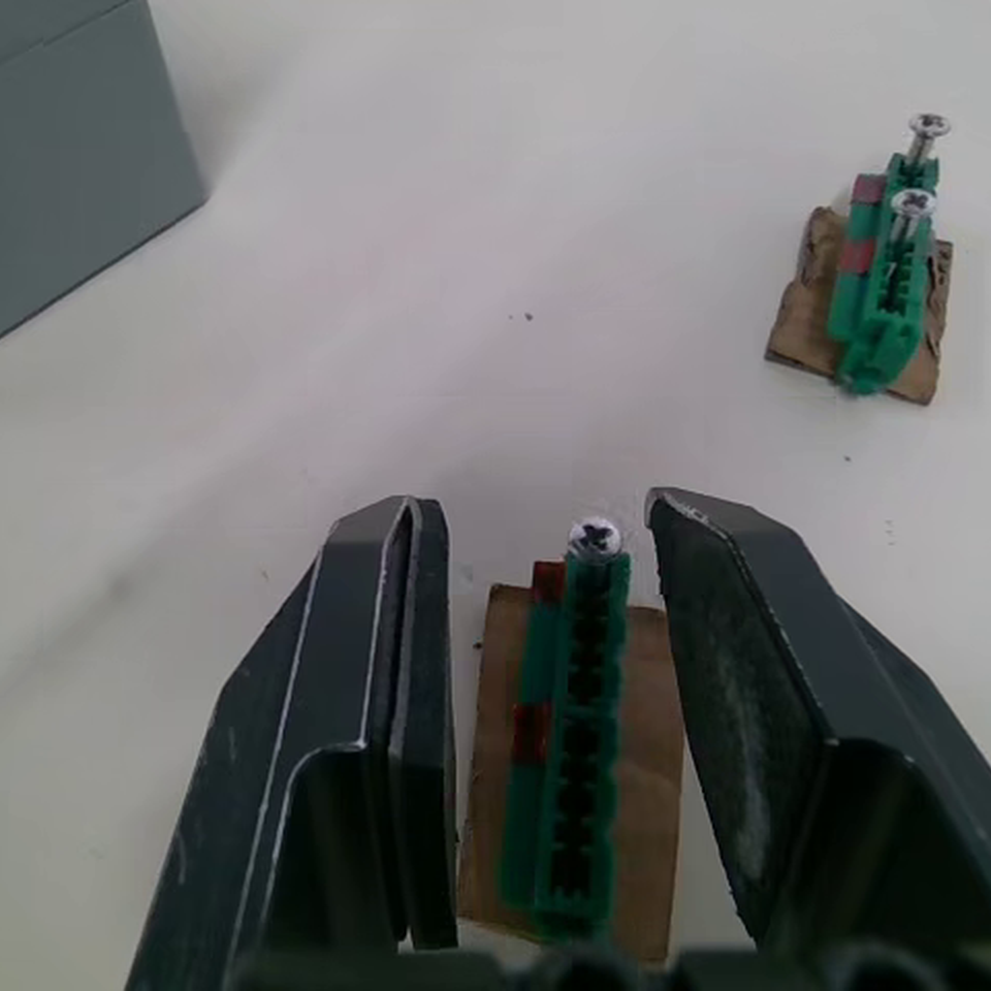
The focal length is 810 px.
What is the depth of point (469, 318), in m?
0.141
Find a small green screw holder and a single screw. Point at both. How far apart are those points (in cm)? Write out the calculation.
Small green screw holder: at (574, 723), depth ≈ 9.2 cm
Single screw: at (595, 537), depth ≈ 9.8 cm
Offset in the image plane ≈ 2.1 cm
Depth offset = 9.8 - 9.2 = 0.6 cm
Straight-line distance = √(offset in the image plane² + depth offset²) = √(2.1² + 0.6²) = 2.2 cm
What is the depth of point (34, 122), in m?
0.124
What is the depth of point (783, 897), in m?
0.065
